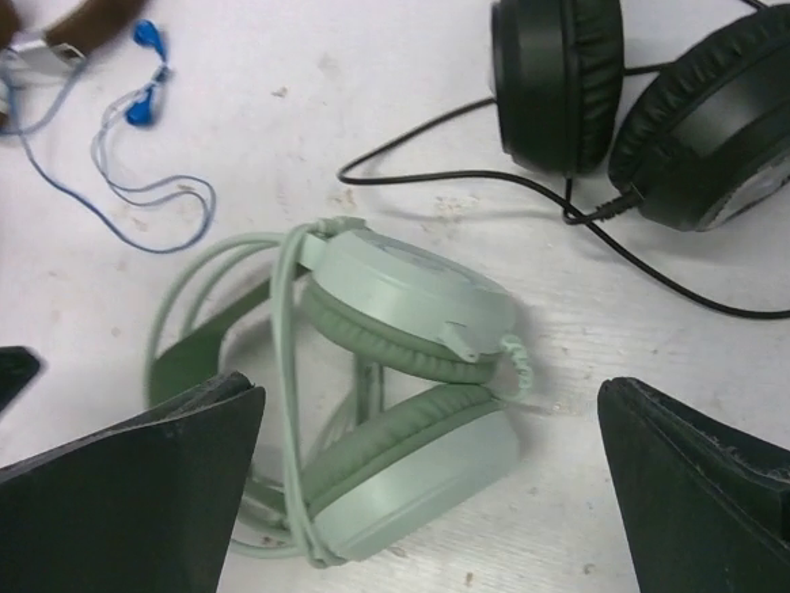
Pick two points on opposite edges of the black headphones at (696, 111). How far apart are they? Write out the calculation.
True size ≈ 7.7 cm
Opposite edges: (688, 230), (701, 40)
Size in pixels = √((701 - 688)² + (230 - 40)²) = 190 px
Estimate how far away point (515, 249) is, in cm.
33.2
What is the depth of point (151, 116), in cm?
42.4
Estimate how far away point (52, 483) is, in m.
0.08
